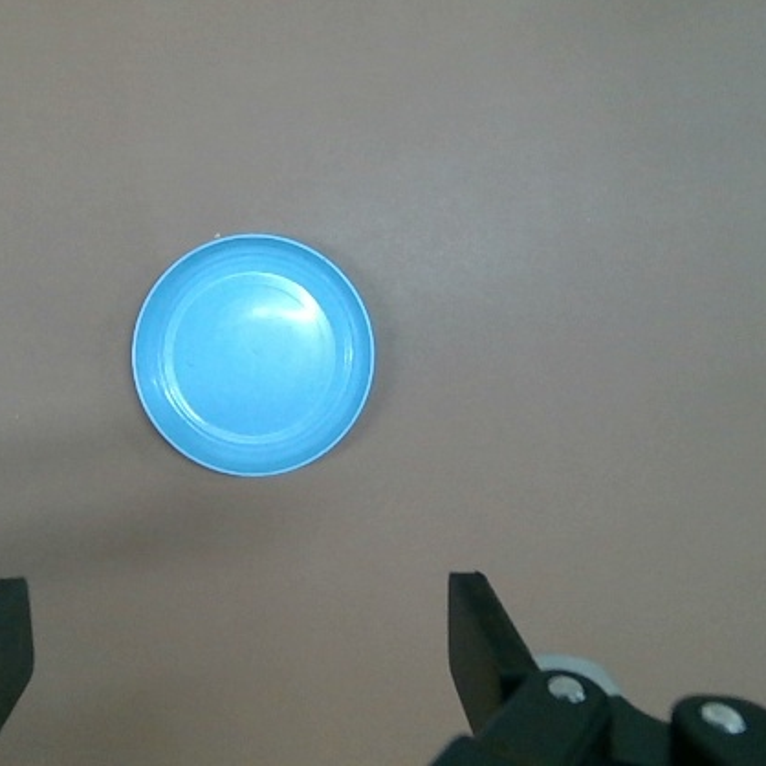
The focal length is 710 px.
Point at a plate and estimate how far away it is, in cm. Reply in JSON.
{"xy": [251, 345], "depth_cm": 59.8}
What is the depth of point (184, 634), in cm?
60.5
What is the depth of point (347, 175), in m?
0.602
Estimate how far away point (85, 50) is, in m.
0.600
